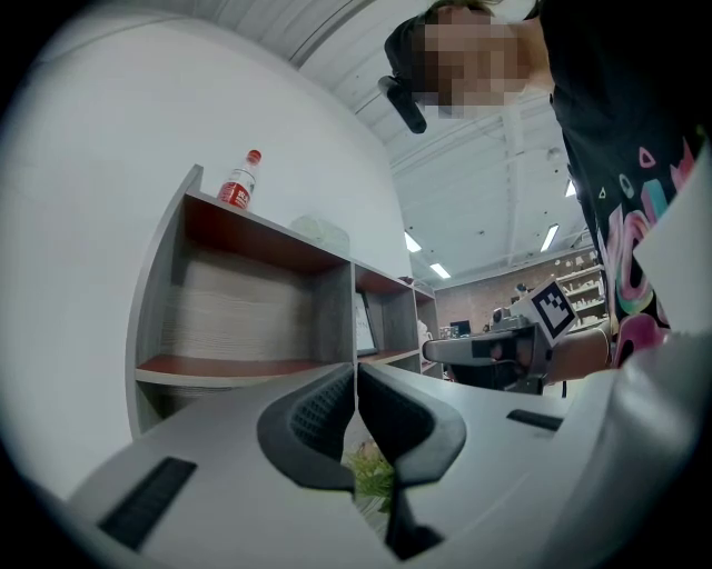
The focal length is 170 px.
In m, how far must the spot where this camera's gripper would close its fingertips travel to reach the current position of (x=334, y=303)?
0.28

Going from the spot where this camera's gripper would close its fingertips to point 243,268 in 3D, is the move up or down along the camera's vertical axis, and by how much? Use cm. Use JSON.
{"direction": "up", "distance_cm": 8.4}

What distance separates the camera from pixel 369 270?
0.43 m

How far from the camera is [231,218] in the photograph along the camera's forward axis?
20.9 centimetres

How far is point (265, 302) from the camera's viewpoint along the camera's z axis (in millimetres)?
341

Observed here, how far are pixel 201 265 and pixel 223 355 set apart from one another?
17.5 cm

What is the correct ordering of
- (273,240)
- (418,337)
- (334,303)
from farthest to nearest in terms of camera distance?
(418,337) > (334,303) > (273,240)

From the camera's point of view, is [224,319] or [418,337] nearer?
[224,319]

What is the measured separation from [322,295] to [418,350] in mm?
384

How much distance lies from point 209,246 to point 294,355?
11.62 inches

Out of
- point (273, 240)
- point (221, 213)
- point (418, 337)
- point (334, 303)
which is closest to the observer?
point (221, 213)

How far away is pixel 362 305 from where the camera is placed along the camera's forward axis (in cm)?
54.6

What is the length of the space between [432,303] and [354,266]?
603mm

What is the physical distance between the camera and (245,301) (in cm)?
30.8

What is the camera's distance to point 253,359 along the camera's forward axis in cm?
28.8

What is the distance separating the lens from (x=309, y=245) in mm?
300

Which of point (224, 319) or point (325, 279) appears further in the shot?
point (325, 279)

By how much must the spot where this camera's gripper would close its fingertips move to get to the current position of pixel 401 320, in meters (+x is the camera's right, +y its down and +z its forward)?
(0.156, 0.091, 0.505)

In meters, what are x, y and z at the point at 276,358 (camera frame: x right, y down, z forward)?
(-0.176, 0.165, 0.325)

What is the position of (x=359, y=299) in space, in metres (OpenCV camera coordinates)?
(0.007, 0.056, 0.552)

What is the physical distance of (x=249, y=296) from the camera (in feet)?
1.04

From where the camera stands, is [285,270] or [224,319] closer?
[224,319]

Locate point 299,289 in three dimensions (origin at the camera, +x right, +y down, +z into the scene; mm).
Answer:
(-147, 17, 414)

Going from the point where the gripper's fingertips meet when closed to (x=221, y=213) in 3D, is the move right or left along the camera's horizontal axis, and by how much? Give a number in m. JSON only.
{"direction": "left", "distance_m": 0.207}

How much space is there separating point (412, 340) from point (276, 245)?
525 mm

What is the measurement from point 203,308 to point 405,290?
602mm

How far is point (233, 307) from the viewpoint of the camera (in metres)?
0.29
